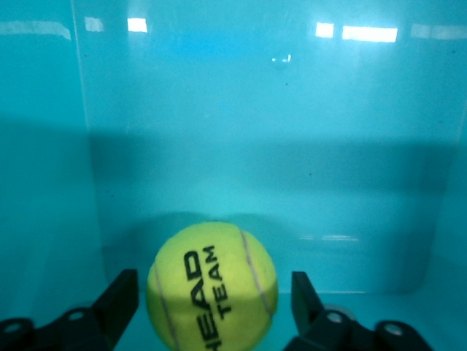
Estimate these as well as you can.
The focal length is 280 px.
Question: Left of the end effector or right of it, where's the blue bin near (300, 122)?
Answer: right

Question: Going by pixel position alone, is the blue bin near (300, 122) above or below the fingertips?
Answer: above

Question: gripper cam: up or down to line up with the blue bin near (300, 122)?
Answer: up

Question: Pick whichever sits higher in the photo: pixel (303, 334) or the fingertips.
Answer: the fingertips

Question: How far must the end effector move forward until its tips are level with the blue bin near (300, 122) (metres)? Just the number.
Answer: 0.009

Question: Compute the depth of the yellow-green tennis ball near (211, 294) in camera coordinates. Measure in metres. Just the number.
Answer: 0.127

